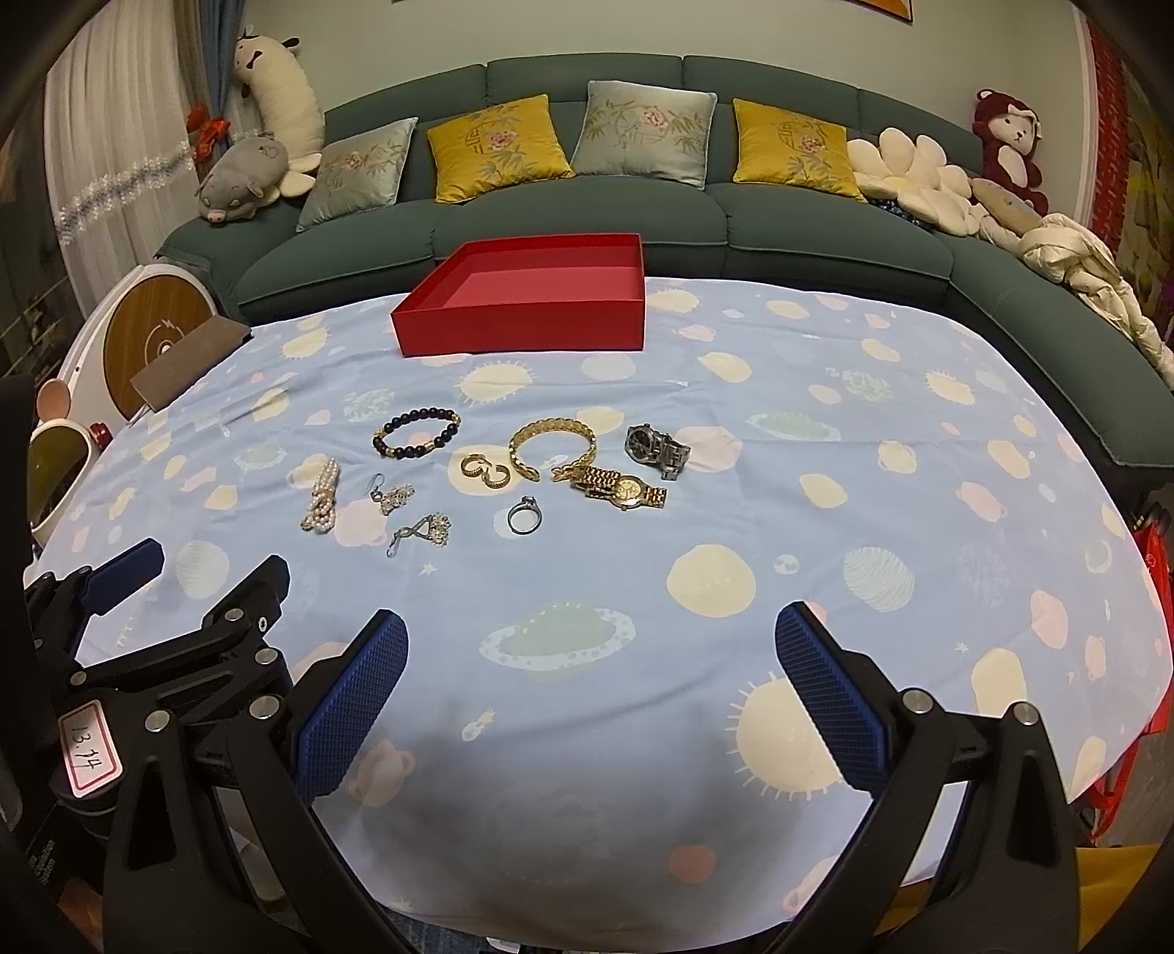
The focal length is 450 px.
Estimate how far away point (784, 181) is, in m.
1.06
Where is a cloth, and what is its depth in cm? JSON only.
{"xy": [593, 759], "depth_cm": 16.7}
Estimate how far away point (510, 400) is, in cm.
35.1
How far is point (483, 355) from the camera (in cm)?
40.9
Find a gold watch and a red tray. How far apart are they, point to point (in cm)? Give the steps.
Gold watch: pixel (625, 492), depth ≈ 27.3 cm
Red tray: pixel (577, 289), depth ≈ 50.9 cm
Difference in the image plane ≈ 23.6 cm
Depth difference = 50.9 - 27.3 = 23.6 cm
Distance = √(difference in the image plane² + depth difference²) = √(23.6² + 23.6²) = 33.4 cm
